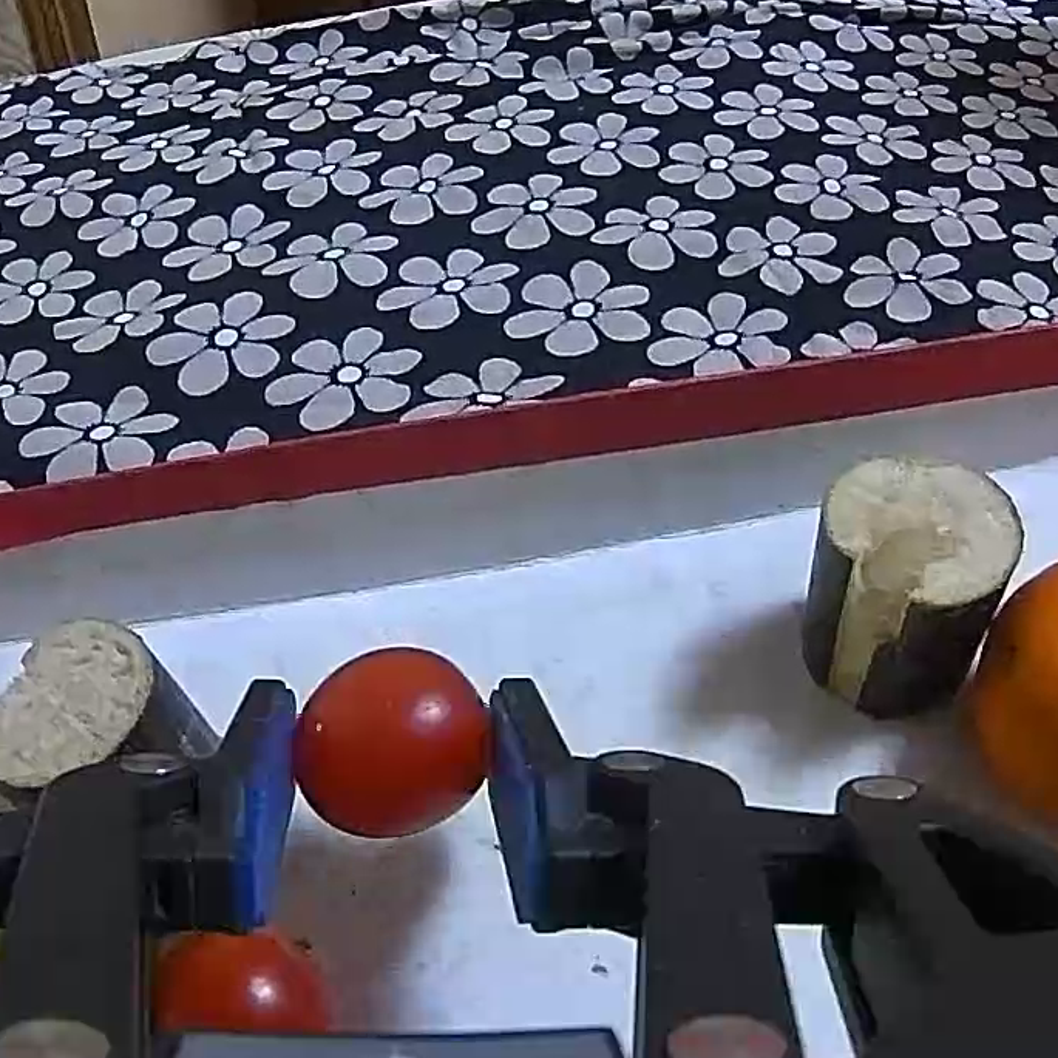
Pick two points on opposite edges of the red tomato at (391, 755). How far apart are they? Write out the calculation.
Physical size ≈ 2.5 cm
Edges: (391, 647), (391, 836)
Apparent size = 836 - 647 = 189 px
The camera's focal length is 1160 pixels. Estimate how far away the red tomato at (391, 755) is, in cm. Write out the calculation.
Distance = focal length × physical size / apparent size = 1160 × 2.5 / 189 = 15.3 cm
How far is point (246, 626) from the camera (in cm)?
21.8
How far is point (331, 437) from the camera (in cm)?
20.6
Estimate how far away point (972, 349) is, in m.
0.208
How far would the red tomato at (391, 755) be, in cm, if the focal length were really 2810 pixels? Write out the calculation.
Distance = focal length × physical size / apparent size = 2810 × 2.5 / 189 = 37.2 cm
